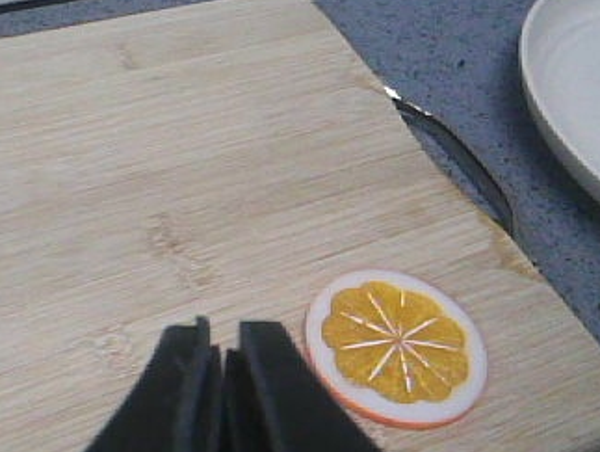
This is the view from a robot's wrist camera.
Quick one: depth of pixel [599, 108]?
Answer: 419 millimetres
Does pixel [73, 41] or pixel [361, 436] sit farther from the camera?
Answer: Pixel [73, 41]
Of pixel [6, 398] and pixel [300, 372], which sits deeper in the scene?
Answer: Pixel [6, 398]
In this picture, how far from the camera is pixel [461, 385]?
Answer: 294 millimetres
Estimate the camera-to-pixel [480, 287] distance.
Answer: 323 millimetres
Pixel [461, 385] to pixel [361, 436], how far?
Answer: 209 millimetres
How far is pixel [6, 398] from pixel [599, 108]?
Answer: 286 millimetres
